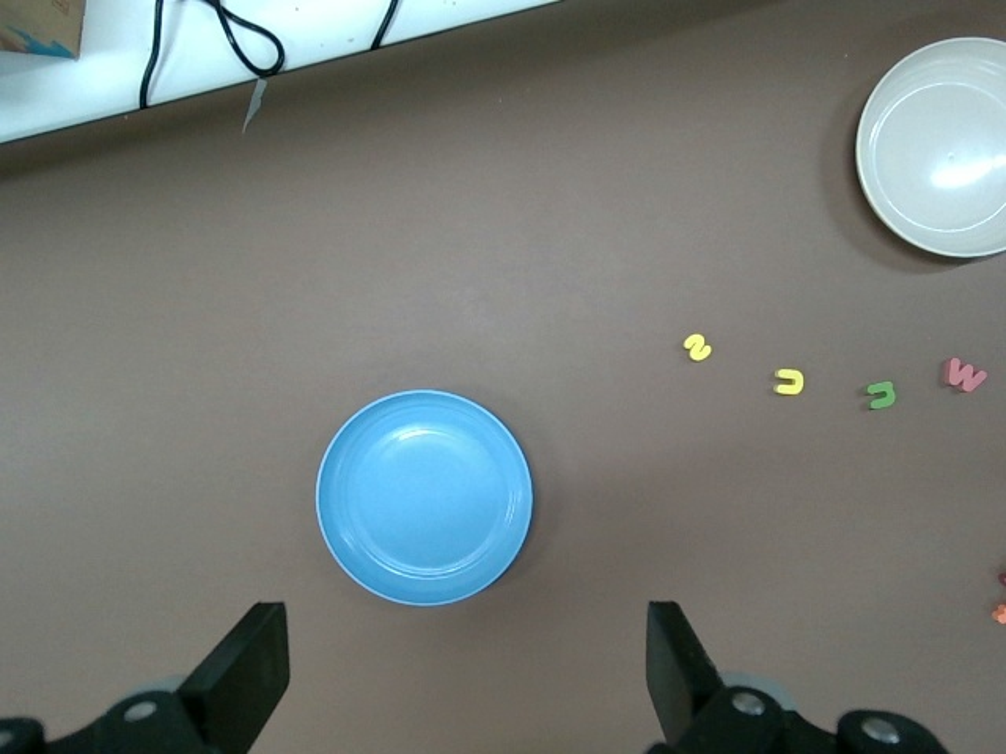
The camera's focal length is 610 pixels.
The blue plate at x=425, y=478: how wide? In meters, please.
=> 0.198 m
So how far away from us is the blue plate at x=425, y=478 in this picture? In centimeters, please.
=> 57.1 cm
